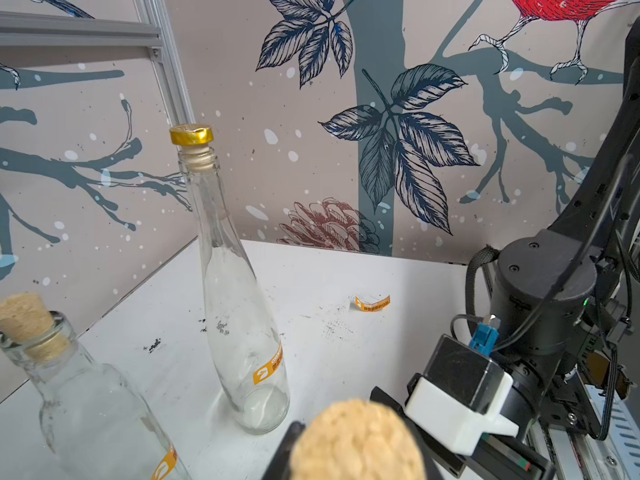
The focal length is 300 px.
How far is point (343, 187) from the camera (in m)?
0.705
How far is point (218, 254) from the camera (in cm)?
27.2
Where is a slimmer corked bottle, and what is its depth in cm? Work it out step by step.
Location: (246, 347)
Opposite edges: (189, 124), (266, 432)
Size in the image = √((266 - 189)² + (432 - 124)²) = 317 px
True size ≈ 33.4 cm
Depth = focal length · true size / size in the image = 300 · 33.4 / 317 = 31.6 cm
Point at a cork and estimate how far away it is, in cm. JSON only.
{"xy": [19, 315], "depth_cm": 16.3}
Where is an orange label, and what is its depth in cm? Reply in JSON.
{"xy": [272, 365], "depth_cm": 33.8}
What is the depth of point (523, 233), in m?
0.684
